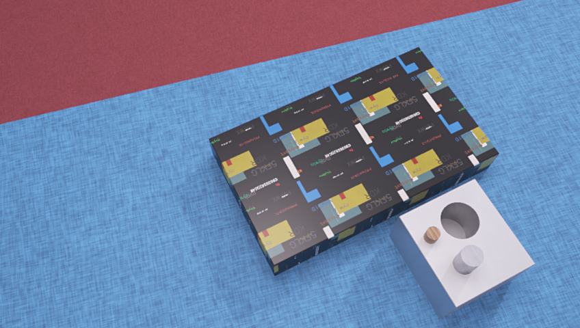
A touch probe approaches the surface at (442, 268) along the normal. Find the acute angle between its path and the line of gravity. Approx. 0 deg
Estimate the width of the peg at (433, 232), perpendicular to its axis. Approx. 0.5 in
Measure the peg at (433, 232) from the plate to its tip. Approx. 0.5 in
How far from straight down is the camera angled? Approx. 25 deg
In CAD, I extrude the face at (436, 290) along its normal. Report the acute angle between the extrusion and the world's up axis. Approx. 90 deg
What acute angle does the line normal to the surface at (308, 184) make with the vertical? Approx. 0 deg
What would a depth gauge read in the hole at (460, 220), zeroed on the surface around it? Approx. 1.7 in
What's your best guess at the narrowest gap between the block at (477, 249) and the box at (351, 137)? Approx. 0.6 in
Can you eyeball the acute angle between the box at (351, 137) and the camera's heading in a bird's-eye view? Approx. 63 deg
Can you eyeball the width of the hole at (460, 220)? Approx. 1.4 in
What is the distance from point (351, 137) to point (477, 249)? Approx. 6.5 in
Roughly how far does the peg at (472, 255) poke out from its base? Approx. 1.0 in
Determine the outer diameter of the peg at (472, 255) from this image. Approx. 0.7 in
